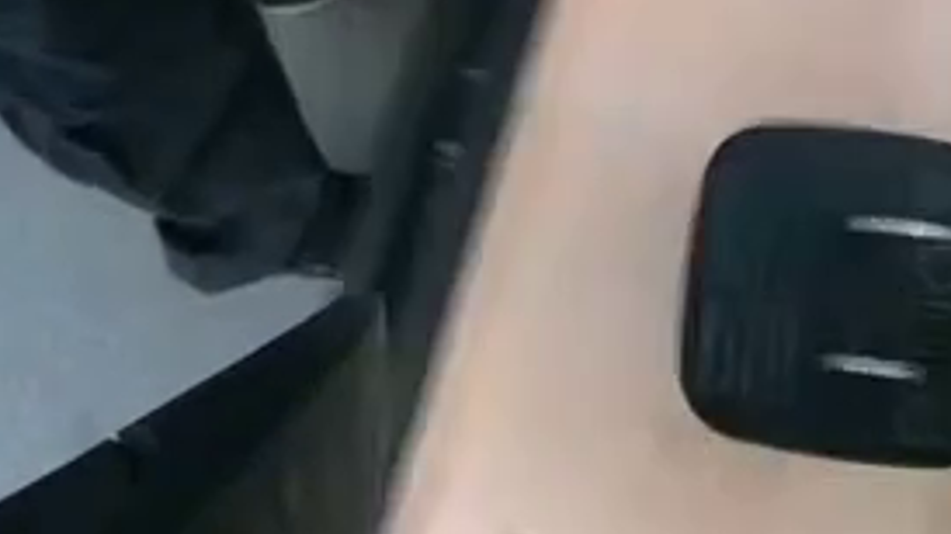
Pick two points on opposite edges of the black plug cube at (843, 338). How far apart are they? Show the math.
Real size ≈ 3.3 cm
Endpoints: (826, 455), (876, 129)
Size in pixels = sqrt((876 - 826)^2 + (455 - 129)^2) = 330 px
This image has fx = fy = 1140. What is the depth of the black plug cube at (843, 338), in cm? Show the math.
Depth = focal length * real size / size in pixels = 1140 * 3.3 / 330 = 11.4 cm
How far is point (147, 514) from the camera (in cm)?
6.4
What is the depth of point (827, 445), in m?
0.11
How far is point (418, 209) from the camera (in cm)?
17.3
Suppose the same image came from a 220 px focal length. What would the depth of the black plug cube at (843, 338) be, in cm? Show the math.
Depth = focal length * real size / size in pixels = 220 * 3.3 / 330 = 2.2 cm
